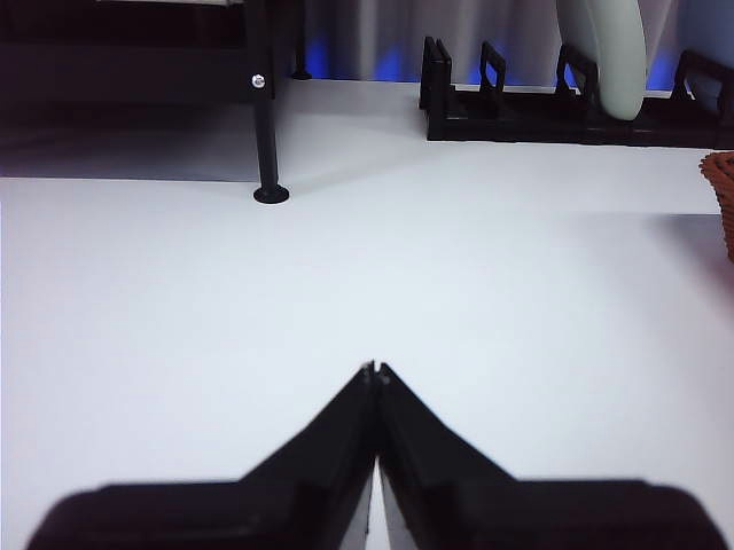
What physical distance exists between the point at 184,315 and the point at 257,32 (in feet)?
0.613

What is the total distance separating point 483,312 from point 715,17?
1.498 ft

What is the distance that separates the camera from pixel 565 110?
572 mm

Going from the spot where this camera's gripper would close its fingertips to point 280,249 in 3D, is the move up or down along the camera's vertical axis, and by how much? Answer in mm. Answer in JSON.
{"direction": "up", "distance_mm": 45}

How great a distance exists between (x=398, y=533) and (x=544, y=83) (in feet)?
2.445

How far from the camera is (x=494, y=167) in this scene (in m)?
0.491

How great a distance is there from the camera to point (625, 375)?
0.274m

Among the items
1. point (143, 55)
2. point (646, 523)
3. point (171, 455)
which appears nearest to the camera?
point (646, 523)

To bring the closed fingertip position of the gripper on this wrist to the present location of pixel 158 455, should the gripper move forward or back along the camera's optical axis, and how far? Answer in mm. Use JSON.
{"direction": "forward", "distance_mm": 92}

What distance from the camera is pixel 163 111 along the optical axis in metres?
0.574

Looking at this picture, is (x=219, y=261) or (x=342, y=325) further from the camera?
(x=219, y=261)

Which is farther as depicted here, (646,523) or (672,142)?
(672,142)

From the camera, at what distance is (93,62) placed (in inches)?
13.30

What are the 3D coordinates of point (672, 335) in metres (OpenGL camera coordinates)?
(0.171, -0.034, -0.302)

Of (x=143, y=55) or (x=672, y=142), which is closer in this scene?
(x=143, y=55)

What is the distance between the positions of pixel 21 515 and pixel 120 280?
15.4cm

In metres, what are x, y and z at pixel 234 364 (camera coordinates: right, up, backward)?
(-0.073, -0.046, -0.270)

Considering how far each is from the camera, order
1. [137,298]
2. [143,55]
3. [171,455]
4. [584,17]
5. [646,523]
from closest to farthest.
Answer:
[646,523] < [171,455] < [137,298] < [143,55] < [584,17]

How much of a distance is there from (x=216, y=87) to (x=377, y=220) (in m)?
0.146

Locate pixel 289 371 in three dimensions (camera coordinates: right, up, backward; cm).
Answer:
(-4.4, -4.9, -26.7)

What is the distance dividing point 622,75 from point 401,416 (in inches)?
20.06

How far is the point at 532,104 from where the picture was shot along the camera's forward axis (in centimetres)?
58.3

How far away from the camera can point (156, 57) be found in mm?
340

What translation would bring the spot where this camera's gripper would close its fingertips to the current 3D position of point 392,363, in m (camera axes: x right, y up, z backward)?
(0.009, -0.020, -0.142)

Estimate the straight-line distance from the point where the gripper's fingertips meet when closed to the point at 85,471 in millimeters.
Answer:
157

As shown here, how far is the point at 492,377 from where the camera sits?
0.269 meters

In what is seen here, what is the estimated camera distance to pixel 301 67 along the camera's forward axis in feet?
2.341
